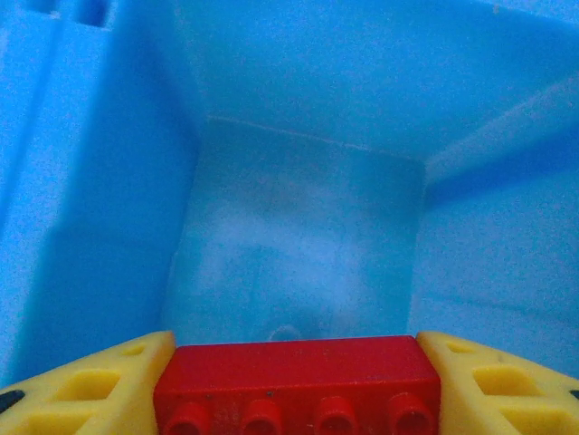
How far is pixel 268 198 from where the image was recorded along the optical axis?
0.614 feet

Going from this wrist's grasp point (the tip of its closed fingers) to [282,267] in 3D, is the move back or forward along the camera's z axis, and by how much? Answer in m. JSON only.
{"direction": "forward", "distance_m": 0.090}

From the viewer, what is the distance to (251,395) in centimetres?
7.0

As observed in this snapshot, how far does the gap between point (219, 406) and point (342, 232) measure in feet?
0.425

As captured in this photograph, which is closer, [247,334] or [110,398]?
[110,398]

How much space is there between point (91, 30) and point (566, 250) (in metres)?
0.149

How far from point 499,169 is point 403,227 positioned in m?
0.060

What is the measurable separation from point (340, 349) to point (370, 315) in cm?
10.8

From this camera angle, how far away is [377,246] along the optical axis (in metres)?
0.190

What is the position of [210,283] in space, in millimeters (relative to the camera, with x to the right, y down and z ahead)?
(-41, 33, 179)

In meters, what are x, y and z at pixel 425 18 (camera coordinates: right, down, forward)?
(0.040, -0.059, 0.105)

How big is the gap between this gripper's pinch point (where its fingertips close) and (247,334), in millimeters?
90

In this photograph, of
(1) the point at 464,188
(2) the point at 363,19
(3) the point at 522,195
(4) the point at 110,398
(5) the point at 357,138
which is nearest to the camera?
(4) the point at 110,398

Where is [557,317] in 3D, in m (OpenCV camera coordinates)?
(0.084, 0.031, 0.110)

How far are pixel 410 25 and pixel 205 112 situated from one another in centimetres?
10.9

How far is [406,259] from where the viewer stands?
190 millimetres

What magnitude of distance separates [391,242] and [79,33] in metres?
0.160

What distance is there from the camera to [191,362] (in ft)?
0.261

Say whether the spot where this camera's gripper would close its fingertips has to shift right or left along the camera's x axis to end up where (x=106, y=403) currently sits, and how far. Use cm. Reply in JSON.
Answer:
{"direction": "left", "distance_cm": 3.4}

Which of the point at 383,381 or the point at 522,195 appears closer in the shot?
the point at 383,381

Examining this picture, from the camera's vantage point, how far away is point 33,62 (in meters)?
0.083

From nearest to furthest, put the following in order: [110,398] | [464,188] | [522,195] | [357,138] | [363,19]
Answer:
[110,398] → [363,19] → [522,195] → [464,188] → [357,138]

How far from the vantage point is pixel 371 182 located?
0.635 feet

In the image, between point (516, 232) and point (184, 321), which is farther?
point (184, 321)

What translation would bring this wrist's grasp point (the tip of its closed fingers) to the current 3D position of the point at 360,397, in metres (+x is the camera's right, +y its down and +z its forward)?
(0.013, 0.001, -0.022)

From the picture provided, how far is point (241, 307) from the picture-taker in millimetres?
179

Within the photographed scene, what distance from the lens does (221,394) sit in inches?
2.77
